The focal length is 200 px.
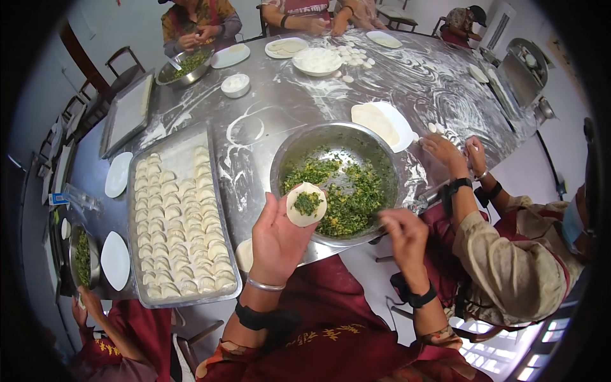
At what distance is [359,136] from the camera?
17.83 inches

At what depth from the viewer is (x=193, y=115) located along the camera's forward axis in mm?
582

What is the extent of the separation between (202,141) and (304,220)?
1.398ft

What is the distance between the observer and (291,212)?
312 mm

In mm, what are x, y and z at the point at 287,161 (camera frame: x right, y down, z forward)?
(-36, -60, 446)

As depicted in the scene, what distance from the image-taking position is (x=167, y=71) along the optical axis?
63.7cm

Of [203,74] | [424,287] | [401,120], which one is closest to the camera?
[424,287]

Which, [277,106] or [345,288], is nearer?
[345,288]

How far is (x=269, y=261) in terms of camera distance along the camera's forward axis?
0.815ft

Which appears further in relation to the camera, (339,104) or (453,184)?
(339,104)

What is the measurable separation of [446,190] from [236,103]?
678mm

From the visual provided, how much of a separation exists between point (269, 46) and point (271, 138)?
531 mm

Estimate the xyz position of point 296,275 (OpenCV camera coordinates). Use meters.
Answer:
(-0.016, 0.226, 0.469)

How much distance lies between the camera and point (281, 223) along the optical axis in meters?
0.299

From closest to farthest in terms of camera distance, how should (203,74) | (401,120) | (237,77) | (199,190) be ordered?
1. (199,190)
2. (401,120)
3. (237,77)
4. (203,74)

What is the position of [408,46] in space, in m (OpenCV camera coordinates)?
(0.608, -0.815, 0.780)

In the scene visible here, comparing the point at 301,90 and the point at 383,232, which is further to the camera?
the point at 301,90

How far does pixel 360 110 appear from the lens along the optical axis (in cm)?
53.1

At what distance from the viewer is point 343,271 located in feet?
1.657

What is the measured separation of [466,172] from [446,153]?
7.7 cm

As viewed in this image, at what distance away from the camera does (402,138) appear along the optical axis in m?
0.512

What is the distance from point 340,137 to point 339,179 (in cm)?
10.5

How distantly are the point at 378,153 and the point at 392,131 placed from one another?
13.7 cm
